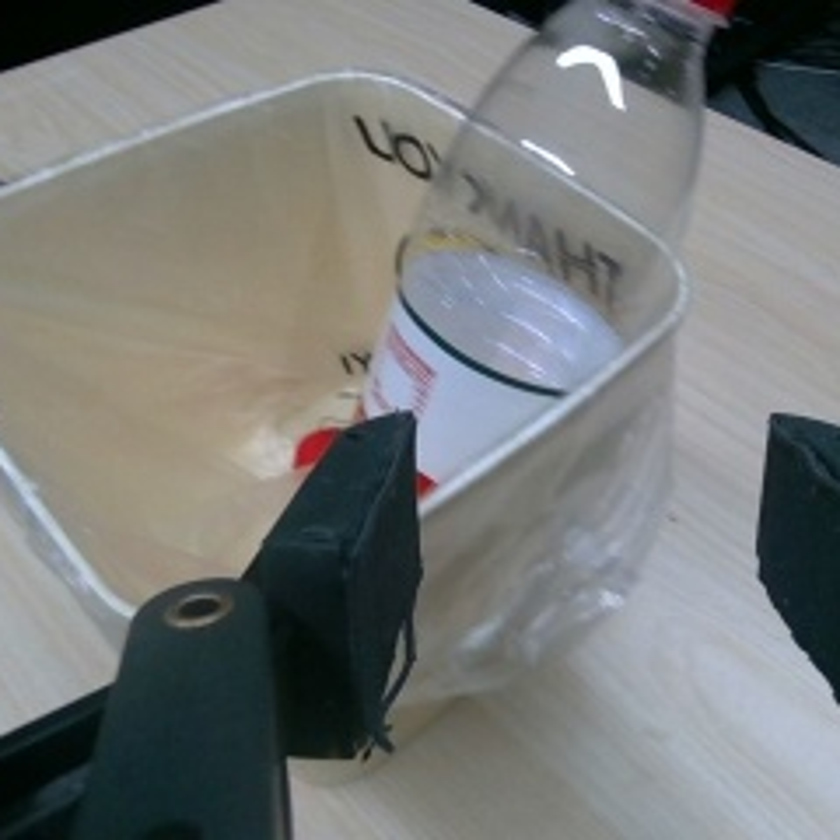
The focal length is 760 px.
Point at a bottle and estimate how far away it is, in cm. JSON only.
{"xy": [579, 131], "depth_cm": 15.9}
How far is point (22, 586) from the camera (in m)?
0.286
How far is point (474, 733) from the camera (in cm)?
26.1
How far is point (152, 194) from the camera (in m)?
0.234
